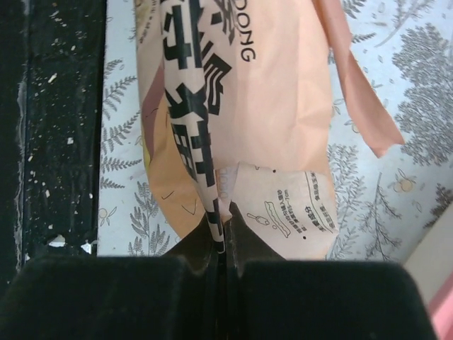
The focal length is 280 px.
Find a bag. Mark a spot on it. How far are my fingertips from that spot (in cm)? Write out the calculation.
Where the fingertips would meet: pixel (224, 209), depth ≈ 14.9 cm
Bag: pixel (238, 69), depth ≈ 11.1 cm
Ahead = object depth - fingertip depth = 11.1 - 14.9 = -3.8 cm
Right of the fingertips ≈ 0.6 cm
Down from the fingertips ≈ -6.1 cm
Straight-line distance = √(ahead² + right² + down²) = √((-3.8)² + 0.6² + (-6.1)²) = 7.2 cm
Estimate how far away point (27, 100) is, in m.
0.245
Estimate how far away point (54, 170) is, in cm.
24.7
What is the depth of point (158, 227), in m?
0.245
